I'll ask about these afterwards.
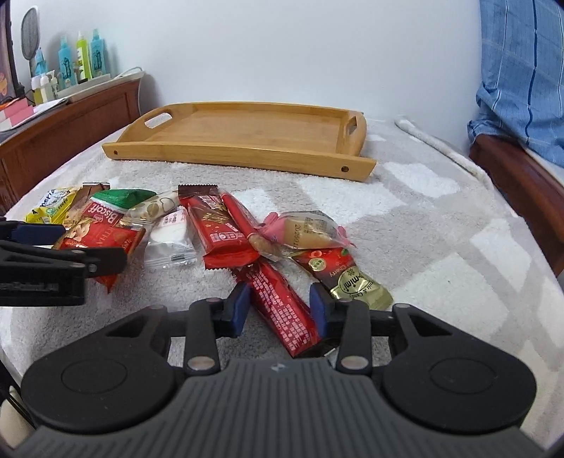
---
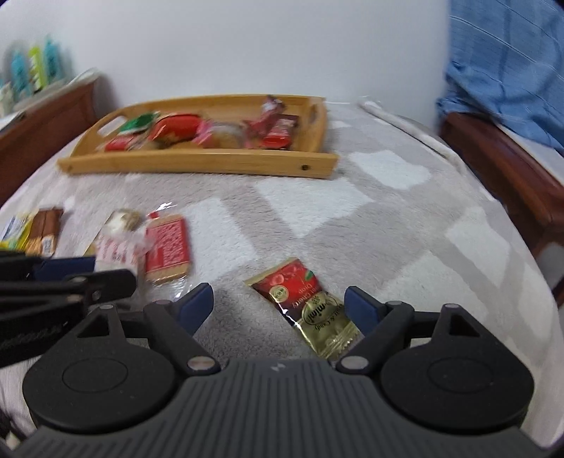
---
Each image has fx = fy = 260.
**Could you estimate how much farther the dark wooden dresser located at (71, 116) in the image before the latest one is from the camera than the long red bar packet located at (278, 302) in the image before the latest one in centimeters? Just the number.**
28.3

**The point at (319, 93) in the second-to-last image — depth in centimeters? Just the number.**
61.9

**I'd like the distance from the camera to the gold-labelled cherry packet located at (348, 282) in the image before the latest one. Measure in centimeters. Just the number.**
16.6

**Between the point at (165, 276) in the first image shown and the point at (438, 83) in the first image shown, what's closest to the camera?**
point at (165, 276) in the first image shown

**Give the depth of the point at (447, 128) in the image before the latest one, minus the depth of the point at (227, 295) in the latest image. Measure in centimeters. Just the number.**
40.1

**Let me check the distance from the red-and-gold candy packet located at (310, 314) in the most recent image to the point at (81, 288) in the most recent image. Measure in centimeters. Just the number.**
13.3

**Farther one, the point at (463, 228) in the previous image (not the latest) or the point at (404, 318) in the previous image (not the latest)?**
point at (463, 228) in the previous image (not the latest)

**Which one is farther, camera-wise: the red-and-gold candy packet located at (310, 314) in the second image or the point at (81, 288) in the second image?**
red-and-gold candy packet located at (310, 314) in the second image

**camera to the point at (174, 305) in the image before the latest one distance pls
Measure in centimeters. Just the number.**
16.9

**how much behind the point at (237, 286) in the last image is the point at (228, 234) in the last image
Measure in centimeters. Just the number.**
3.4

